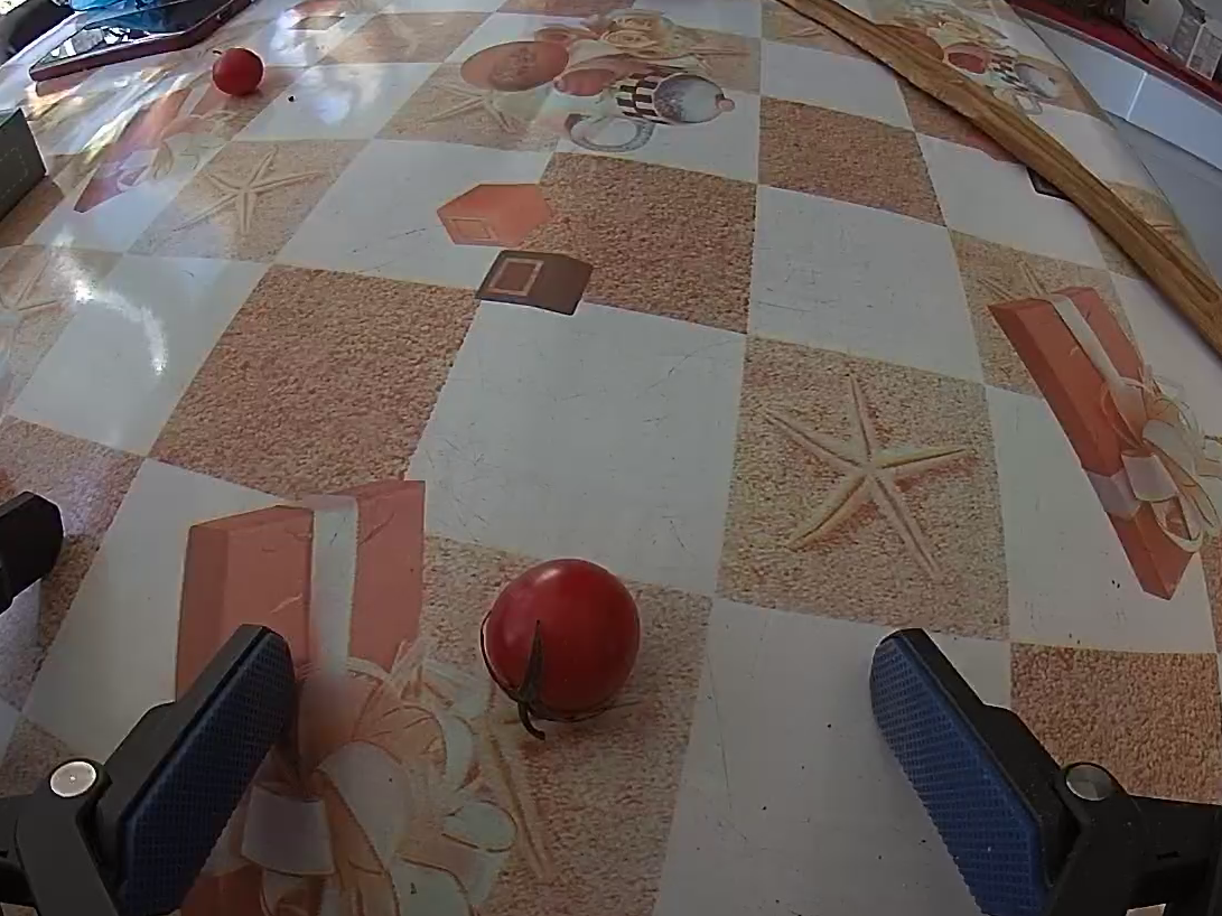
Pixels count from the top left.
How wide must the gripper open to fit around the red tomato at pixel (561,636) (centimetres)?
=> 2.4 centimetres.
Seen from the camera, which is farther off, the red tomato at pixel (561,636) or the long wooden stick at pixel (1140,242)?
=> The long wooden stick.
